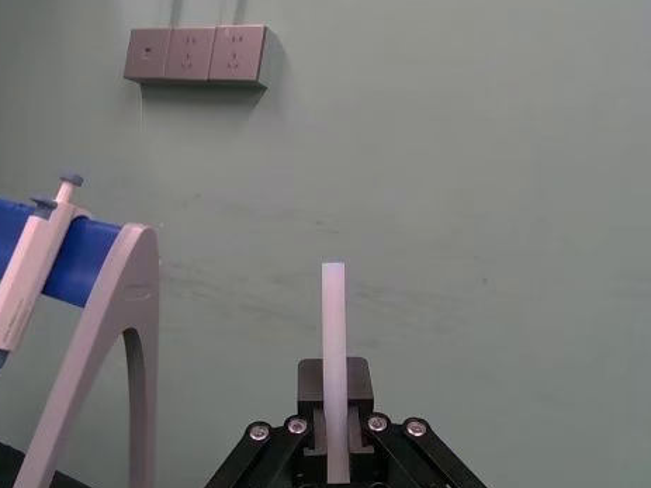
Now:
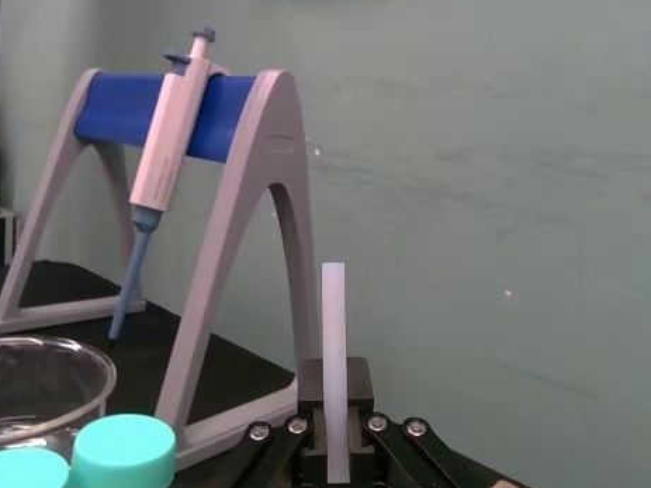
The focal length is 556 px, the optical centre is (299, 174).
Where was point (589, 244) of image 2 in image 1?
[394, 366]
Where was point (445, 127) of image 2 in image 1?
[280, 252]
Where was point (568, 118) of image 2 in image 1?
[382, 257]
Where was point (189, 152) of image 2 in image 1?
[44, 290]
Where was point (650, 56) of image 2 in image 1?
[443, 215]
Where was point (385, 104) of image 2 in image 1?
[228, 225]
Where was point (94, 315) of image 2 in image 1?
out of view
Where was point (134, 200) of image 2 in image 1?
out of view
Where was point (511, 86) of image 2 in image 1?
[337, 224]
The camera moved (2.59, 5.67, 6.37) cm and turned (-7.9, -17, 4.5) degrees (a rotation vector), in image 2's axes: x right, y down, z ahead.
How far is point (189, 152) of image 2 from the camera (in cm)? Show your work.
Match in image 1: (44, 290)
Lens distortion: small
With the camera's turn undone = (44, 290) rotated by (7.9, 17, -4.5) degrees = (233, 217)
Parallax in y = 217 − 152 = 65 px
Pixels from centre = 217 − 174 = 43 px
Depth = (focal length × move down − pixels from centre × move ahead) / parallax = (556 × 5.67 − 43 × 6.37) / 65 = (3152.52 − 273.91) / 65 = 2878.61 / 65 = 44.3 cm
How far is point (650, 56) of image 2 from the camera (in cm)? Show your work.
Match in image 1: (443, 215)
Lens distortion: small
With the camera's turn undone = (443, 215) rotated by (7.9, 17, -4.5) degrees = (640, 118)
Parallax in y = 118 − 56 = 62 px
Pixels from centre = 118 − 174 = -56 px
Depth = (focal length × move down − pixels from centre × move ahead) / parallax = (556 × 5.67 − (-56) × 6.37) / 62 = (3152.52 − (-356.72)) / 62 = 3509.24 / 62 = 56.6 cm
